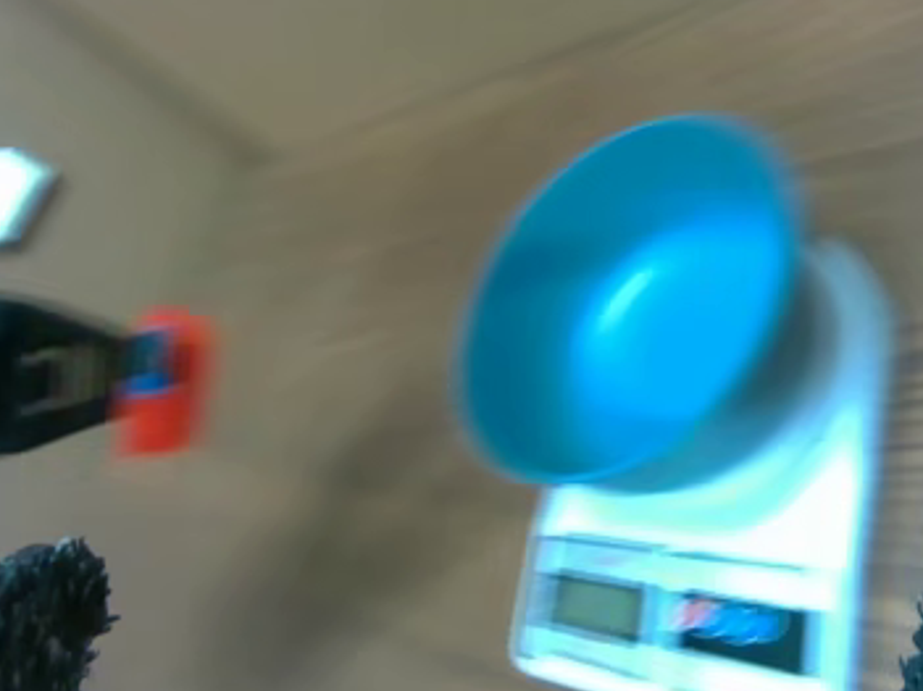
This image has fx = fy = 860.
The fingertips would draw even with the blue bowl at (635, 298) after a forward move of 31.4cm.
The white scale at (719, 581) lies roughly 27.4cm from the fingertips.
With the gripper as reference, the blue bowl at (635, 298) sits to the right.
